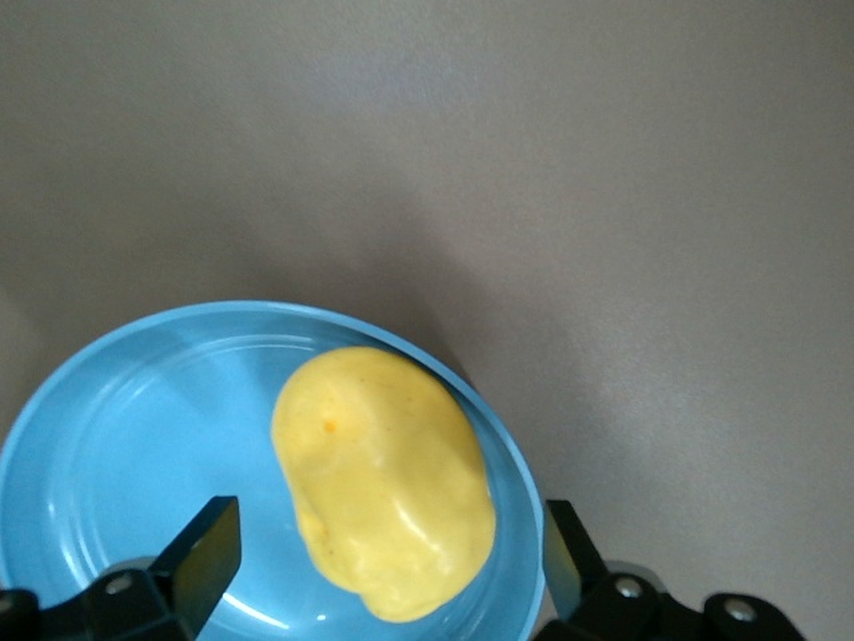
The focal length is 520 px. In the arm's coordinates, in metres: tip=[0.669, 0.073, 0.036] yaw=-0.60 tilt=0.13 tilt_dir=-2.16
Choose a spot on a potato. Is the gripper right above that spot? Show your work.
Potato: pixel (383, 482)
Going straight down, the gripper lands at: (396, 510)
Offset right in the picture: about -0.002 m
Offset up in the picture: about 0.019 m
Picture right, in the arm's axes = (cos(yaw), sin(yaw)) = (cos(-0.60), sin(-0.60)) = (0.825, -0.565)
Picture up, in the arm's axes = (-sin(yaw), cos(yaw)) = (0.565, 0.825)
Move = offset right * picture right + offset up * picture up = -0.002 * (0.825, -0.565) + 0.019 * (0.565, 0.825) = (0.009, 0.017) m
Goal = tip + move = (0.669, 0.073) + (0.009, 0.017) = (0.678, 0.090) m
Length of the move = sqrt(0.009^2 + 0.017^2) = 0.019 m
Lined up (within 0.02 m)? 0.019 < 0.02, so yes
